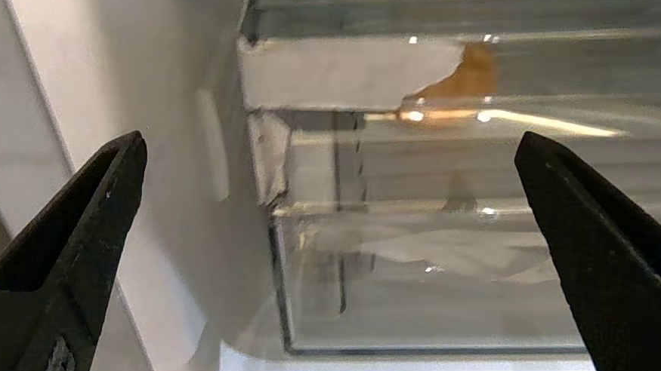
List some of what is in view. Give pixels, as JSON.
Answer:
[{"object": "fridge drawer", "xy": [487, 280]}]

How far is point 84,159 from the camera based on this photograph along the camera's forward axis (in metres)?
0.126

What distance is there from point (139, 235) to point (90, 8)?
71 mm

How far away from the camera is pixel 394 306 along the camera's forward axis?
0.226 m

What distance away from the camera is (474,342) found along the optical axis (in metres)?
0.222

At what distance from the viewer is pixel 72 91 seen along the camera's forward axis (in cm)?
11.4

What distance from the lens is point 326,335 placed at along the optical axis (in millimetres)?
219

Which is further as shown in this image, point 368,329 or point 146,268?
point 368,329

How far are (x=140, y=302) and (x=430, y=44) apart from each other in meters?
0.126

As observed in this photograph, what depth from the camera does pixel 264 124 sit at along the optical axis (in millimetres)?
140

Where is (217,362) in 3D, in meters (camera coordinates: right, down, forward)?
(-0.047, 0.074, 0.206)

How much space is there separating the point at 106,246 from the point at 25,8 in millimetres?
56

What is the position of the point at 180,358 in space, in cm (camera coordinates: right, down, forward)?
(-5.9, 6.8, 19.1)

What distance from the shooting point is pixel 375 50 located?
12.8cm

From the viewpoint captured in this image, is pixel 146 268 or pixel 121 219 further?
pixel 146 268

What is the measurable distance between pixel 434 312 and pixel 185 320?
110 mm

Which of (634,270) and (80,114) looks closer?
(634,270)

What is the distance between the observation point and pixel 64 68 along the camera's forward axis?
11.0 cm
